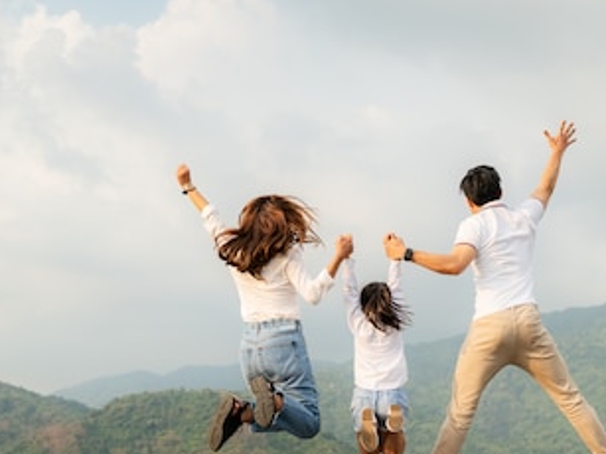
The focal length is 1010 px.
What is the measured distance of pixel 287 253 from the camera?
869 cm

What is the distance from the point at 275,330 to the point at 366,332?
1.47m

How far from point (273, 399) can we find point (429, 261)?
1792mm

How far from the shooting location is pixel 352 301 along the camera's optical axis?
9.71 m

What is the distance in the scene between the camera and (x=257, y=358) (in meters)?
8.68

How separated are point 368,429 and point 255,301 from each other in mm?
1903

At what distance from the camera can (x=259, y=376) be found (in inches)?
339

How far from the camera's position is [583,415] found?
372 inches

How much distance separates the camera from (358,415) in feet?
32.3

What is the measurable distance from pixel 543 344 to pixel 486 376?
0.60m

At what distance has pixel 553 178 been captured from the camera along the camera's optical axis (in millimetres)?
9857

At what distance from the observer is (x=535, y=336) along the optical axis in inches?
353

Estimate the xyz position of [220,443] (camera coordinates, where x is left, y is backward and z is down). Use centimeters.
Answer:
(71, -858, 185)

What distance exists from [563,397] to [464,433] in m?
1.00

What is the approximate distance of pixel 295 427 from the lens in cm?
863

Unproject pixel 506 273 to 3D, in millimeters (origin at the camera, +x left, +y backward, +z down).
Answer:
(-1862, -9114, 428)

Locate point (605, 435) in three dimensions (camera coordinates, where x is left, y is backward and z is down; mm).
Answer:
(-2940, -9554, 2030)

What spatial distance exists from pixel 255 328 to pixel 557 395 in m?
3.00
